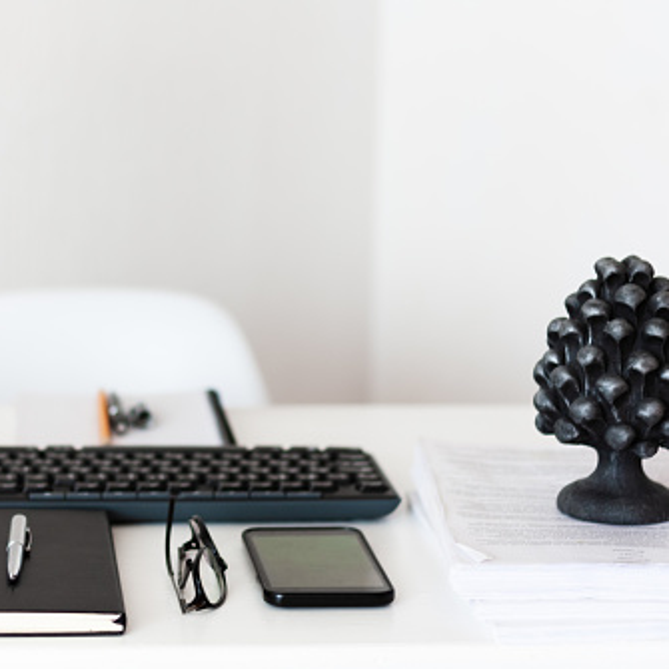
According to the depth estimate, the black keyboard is one hundred twenty-four centimetres from the camera.
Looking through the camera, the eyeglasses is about one hundred ten centimetres away.
